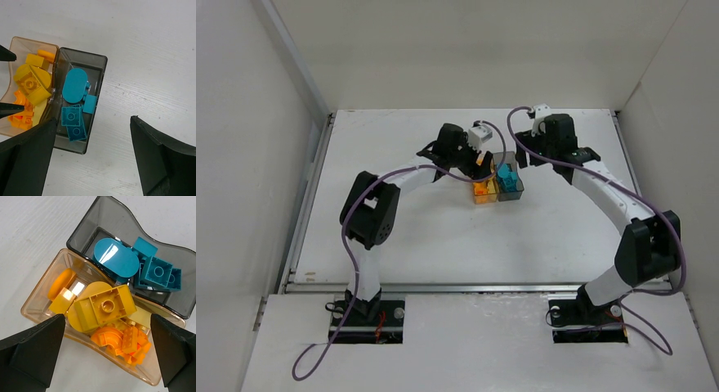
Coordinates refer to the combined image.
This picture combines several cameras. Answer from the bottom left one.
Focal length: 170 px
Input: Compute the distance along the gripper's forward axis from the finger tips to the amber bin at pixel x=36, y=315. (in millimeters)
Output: 13 millimeters
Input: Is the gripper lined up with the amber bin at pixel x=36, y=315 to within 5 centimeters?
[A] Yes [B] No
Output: B
